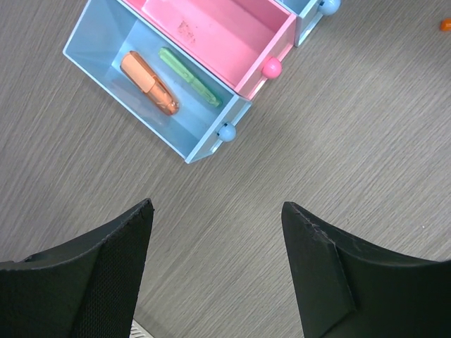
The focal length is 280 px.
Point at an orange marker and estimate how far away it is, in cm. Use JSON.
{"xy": [134, 65], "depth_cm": 30.6}
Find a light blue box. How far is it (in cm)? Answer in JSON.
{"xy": [108, 29], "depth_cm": 28.8}
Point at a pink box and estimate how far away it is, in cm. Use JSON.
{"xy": [240, 38], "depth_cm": 29.3}
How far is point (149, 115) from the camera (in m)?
0.278
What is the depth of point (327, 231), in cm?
9.9
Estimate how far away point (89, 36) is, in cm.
27.3
